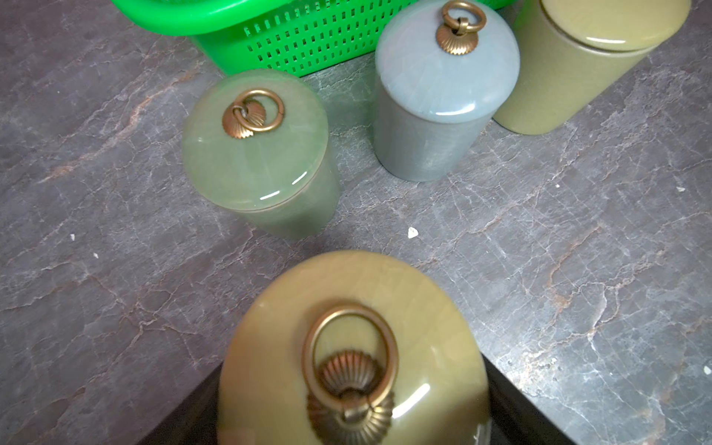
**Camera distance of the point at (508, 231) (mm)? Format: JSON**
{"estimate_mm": 200}

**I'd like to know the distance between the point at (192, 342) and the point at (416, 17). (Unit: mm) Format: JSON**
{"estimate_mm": 254}

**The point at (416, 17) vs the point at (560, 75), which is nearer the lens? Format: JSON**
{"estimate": "point at (416, 17)"}

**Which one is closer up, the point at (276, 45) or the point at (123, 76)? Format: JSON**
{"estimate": "point at (276, 45)"}

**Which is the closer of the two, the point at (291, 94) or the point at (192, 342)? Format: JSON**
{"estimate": "point at (291, 94)"}

